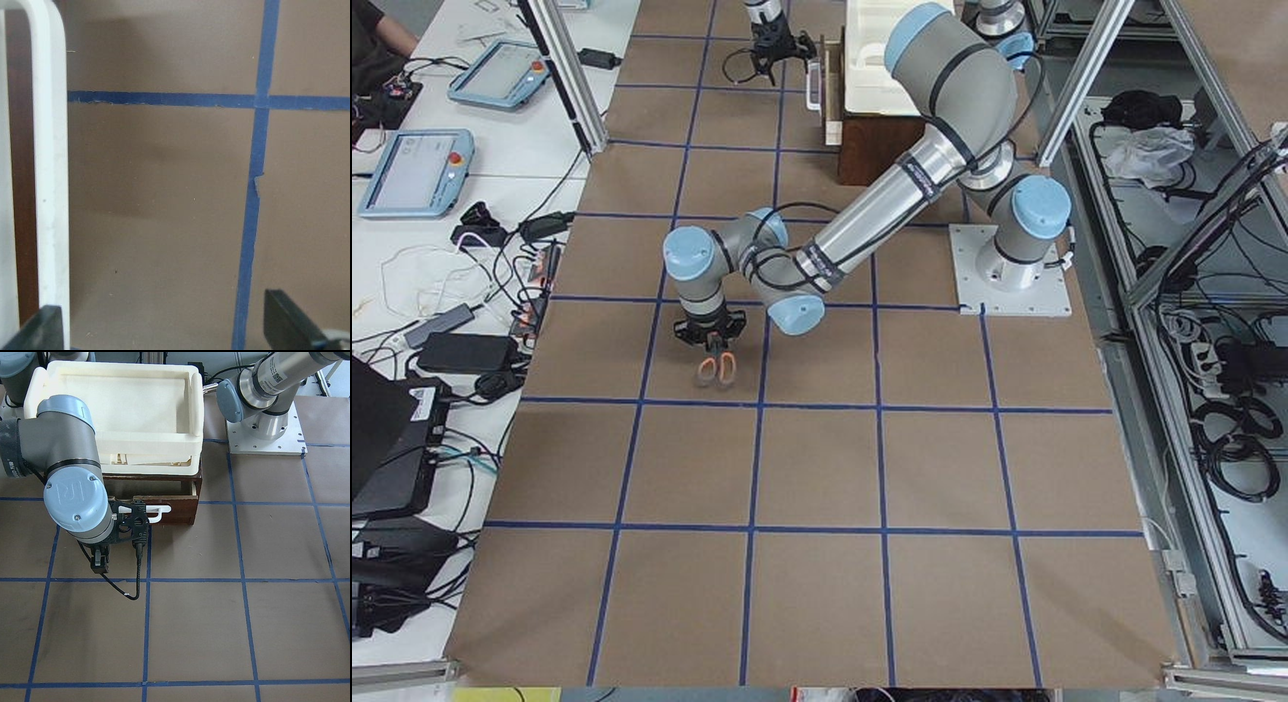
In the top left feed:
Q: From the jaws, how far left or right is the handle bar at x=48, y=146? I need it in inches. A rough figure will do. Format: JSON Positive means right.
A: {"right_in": -2}
